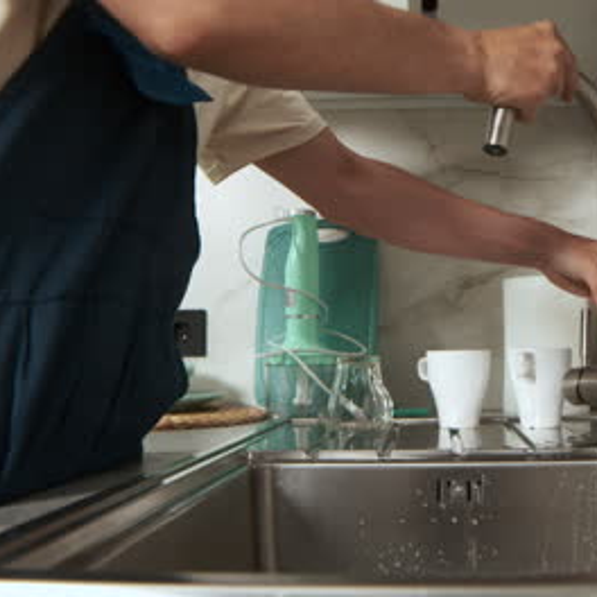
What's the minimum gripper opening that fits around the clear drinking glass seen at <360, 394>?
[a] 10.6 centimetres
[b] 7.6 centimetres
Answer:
[b]
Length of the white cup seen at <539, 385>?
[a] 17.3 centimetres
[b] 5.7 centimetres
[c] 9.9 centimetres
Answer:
[c]
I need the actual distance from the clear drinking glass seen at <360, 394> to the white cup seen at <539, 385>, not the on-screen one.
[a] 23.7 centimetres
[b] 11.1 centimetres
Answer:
[a]
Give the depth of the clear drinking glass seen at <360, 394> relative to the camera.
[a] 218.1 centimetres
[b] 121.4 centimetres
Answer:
[b]
